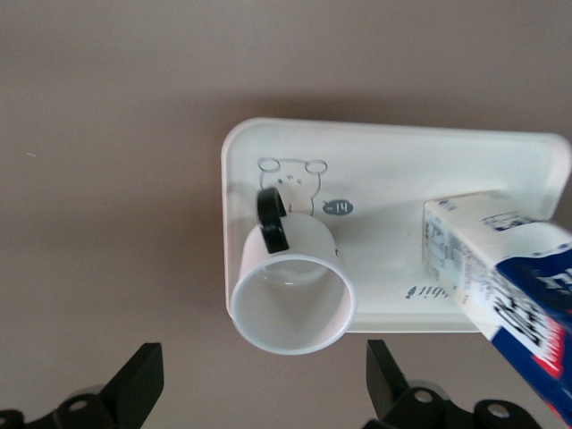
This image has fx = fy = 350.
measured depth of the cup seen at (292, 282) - 14.0 in
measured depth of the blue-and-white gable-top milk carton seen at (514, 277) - 8.5 in
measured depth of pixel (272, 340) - 11.2 in
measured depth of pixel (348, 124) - 11.3 in
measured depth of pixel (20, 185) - 11.8 in
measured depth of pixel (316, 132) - 11.4 in
